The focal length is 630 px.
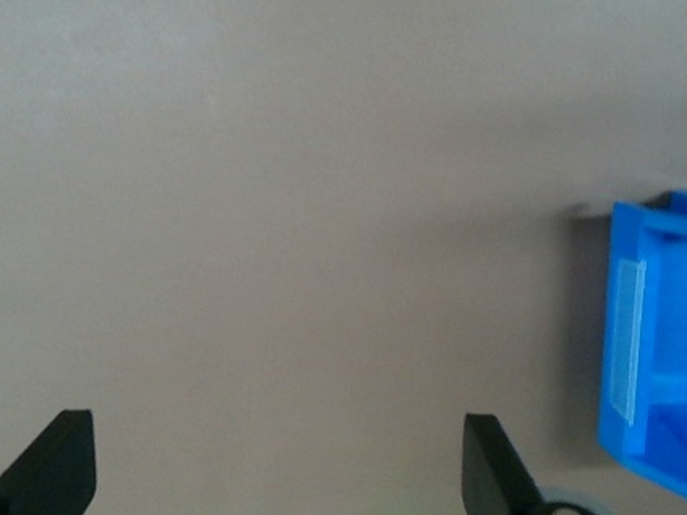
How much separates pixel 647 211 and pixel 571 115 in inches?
4.35

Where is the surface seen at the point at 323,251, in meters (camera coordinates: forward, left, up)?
(0.615, 0.020, 0.006)

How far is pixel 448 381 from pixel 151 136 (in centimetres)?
38.1

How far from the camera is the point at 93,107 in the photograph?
1.885ft

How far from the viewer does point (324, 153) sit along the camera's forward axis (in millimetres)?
589

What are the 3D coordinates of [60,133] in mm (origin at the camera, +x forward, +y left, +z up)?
(581, 270, 118)

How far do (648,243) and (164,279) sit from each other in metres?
0.451

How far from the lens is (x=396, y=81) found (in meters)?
0.574

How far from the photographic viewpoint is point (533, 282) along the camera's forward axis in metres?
0.626

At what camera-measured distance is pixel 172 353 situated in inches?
25.24

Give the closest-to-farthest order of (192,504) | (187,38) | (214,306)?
(187,38), (214,306), (192,504)

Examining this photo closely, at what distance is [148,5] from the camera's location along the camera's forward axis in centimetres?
55.1

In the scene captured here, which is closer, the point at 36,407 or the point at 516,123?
the point at 516,123

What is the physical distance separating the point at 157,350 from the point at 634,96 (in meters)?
0.523

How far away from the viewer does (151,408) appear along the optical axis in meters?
0.657

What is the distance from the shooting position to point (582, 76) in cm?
57.6

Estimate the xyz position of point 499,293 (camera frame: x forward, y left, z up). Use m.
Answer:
(0.628, -0.153, -0.035)

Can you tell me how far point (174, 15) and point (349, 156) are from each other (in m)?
0.206

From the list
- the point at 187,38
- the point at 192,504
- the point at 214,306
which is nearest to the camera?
the point at 187,38

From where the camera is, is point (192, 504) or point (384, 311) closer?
point (384, 311)

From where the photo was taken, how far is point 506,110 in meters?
0.583

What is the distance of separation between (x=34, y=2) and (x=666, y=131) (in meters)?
0.597

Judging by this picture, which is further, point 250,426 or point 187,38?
point 250,426
